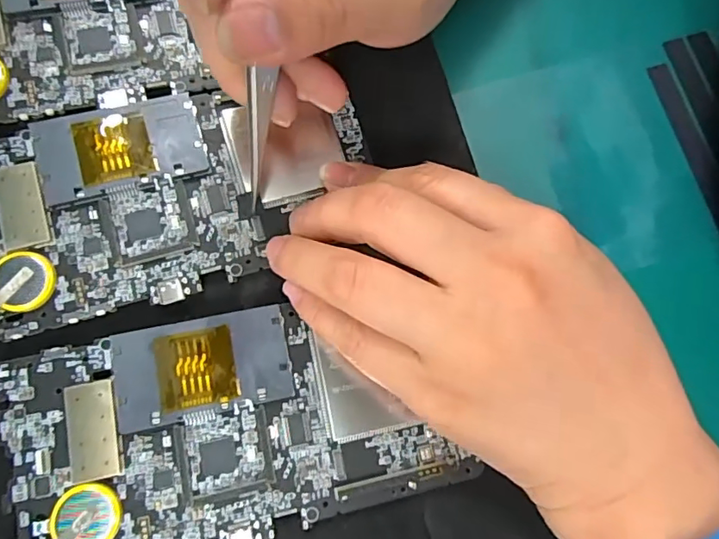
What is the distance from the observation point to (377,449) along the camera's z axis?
187 mm

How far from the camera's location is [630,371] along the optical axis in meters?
0.15

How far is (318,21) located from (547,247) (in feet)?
0.29

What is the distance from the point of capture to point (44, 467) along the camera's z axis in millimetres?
167

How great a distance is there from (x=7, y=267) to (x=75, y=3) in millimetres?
103

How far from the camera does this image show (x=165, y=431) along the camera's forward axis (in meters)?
0.17

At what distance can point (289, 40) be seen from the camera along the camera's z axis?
13.6 cm

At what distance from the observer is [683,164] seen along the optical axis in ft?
0.74

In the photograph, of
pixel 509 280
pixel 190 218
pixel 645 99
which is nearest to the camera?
pixel 509 280

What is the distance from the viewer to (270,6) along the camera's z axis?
130 mm

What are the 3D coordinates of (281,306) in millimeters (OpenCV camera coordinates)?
(-28, 13, 189)

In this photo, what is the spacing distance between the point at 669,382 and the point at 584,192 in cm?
9.3

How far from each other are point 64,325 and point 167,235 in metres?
0.04

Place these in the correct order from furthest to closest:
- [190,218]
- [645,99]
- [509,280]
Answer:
[645,99]
[190,218]
[509,280]

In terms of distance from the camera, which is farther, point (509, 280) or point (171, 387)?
point (171, 387)

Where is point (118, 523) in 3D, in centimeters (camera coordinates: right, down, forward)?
(-7.6, 8.0, 16.8)

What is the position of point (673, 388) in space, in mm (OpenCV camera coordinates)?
(95, 36, 163)

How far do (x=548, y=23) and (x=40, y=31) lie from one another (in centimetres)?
21.3

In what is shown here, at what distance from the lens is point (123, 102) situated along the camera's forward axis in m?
0.19

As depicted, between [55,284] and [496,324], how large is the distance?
5.70 inches

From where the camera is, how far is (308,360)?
0.19 meters

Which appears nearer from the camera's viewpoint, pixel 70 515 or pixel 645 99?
pixel 70 515

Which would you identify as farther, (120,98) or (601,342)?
(120,98)
